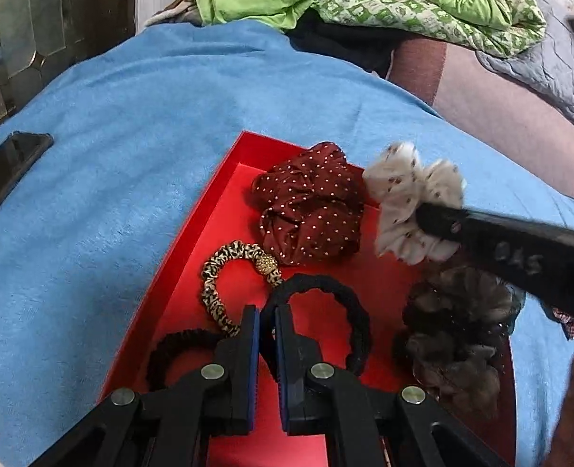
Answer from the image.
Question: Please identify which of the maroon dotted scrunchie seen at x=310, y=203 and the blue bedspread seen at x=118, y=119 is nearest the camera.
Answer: The maroon dotted scrunchie.

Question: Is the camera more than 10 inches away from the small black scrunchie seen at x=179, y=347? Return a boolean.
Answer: False

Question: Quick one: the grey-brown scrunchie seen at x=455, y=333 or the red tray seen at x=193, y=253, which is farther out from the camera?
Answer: The red tray.

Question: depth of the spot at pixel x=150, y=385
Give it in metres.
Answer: Around 0.119 metres.

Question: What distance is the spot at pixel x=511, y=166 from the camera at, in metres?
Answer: Around 0.470 metres.

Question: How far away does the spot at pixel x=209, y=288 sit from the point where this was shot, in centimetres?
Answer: Around 15.8 centimetres.

